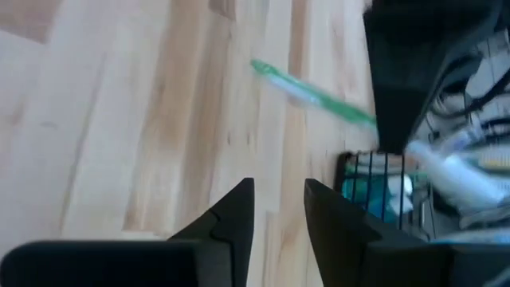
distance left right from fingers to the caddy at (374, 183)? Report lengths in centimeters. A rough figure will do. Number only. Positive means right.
15
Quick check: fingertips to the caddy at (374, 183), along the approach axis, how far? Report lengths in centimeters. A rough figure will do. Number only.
21
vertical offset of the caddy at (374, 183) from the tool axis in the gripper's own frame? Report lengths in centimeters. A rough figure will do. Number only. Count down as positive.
11
